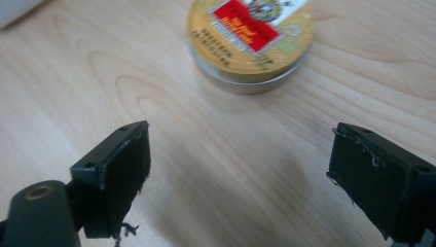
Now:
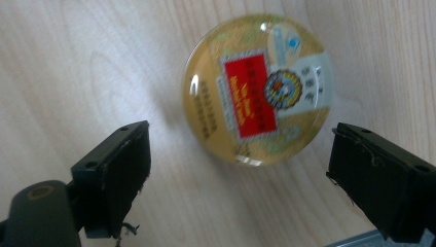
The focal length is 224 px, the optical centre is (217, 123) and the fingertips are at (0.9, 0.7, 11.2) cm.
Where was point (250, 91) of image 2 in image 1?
[242, 20]
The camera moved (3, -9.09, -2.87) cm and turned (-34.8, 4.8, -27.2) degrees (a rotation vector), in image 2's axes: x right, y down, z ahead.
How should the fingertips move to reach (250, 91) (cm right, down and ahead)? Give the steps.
In image 1: (242, 20)
Lens distortion: small
Without the rotation = (242, 20) rotated by (34.8, -4.8, 27.2) degrees = (354, -194)
Shift in y = -194 - 91 = -285 px
Pixels from centre = -194 - 123 = -317 px
Depth = (focal length * move down - pixels from centre * move ahead) / shift = (224 * (-9.09) - (-317) * (-2.87)) / (-285) = (-2036.16 - 909.79) / (-285) = -2945.95 / (-285) = 10.3 cm
Right of the camera = (x - centre x) * depth / focal length = (250 - 217) * 10.3 / 224 = 1.5 cm
Down from the camera = (y - centre y) * depth / focal length = (91 - 123) * 10.3 / 224 = -1.5 cm
From the fingertips = (right, down, depth) - fingertips = (1.5, -1.5, 10.3) - (0.9, 0.7, 11.2) = (0.6, -2.2, -0.9) cm
Would closing now pinch that exact spot? no
